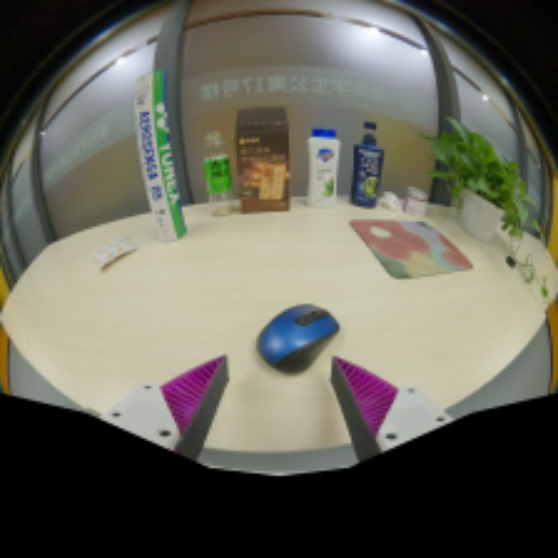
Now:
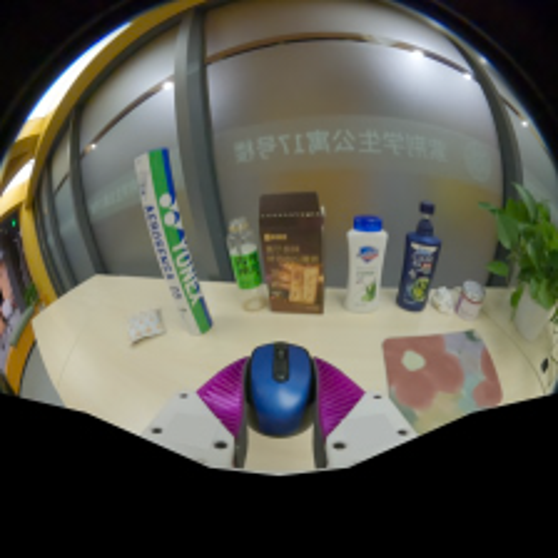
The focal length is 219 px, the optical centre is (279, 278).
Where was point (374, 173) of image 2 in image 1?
[323, 108]
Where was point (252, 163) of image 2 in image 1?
[216, 100]
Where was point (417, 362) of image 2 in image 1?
[384, 233]
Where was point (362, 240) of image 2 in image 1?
[320, 144]
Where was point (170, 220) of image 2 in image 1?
[161, 124]
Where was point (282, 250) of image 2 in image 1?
[255, 151]
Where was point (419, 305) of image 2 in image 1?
[372, 202]
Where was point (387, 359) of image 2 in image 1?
[358, 231]
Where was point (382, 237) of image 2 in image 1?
[336, 144]
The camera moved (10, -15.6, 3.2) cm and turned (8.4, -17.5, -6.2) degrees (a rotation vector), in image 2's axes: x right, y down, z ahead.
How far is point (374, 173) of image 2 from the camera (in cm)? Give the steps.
In image 1: (323, 108)
Lens distortion: too large to triangulate
Estimated depth ≈ 47.2 cm
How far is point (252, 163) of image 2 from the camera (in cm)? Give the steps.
In image 1: (216, 100)
Lens distortion: too large to triangulate
Estimated depth ≈ 54.0 cm
